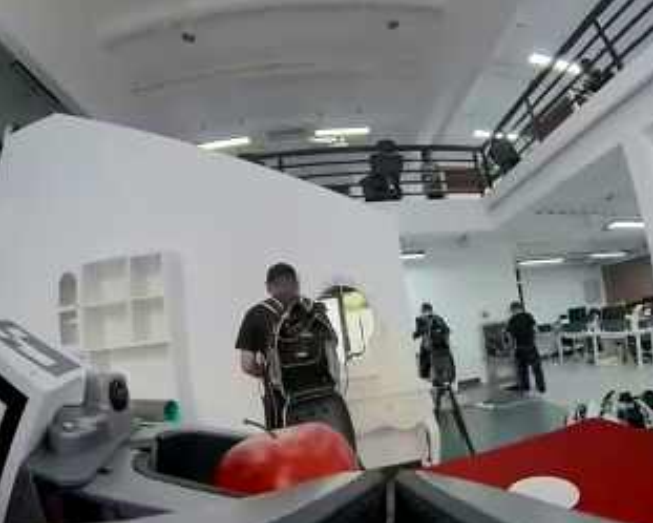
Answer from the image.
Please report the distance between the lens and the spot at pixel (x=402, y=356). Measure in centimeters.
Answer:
Around 225.4 centimeters.
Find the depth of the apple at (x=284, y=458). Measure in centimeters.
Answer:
Around 15.9 centimeters.
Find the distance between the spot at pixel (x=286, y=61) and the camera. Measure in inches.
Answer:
Around 216.8 inches.
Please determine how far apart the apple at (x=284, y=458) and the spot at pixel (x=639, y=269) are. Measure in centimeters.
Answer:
Around 789.4 centimeters.
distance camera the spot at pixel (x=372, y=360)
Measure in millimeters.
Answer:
Around 2245 millimeters.
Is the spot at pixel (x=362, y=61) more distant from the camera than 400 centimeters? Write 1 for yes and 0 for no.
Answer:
1
